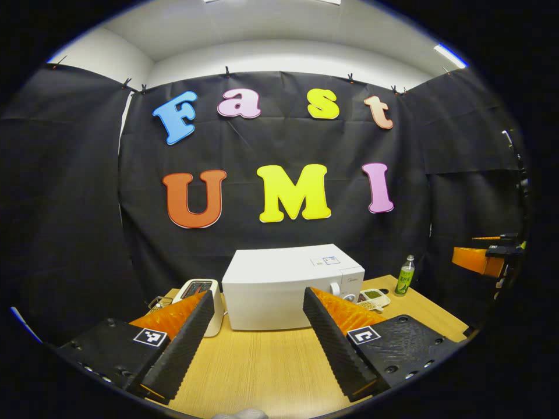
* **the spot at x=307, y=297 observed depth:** 14.2cm.
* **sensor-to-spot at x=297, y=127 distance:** 82.3cm.
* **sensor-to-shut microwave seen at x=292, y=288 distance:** 42.9cm.
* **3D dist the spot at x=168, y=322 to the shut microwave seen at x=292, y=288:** 39.2cm.
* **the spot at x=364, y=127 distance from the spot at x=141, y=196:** 120.2cm.
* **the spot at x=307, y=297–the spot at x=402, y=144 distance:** 110.6cm.
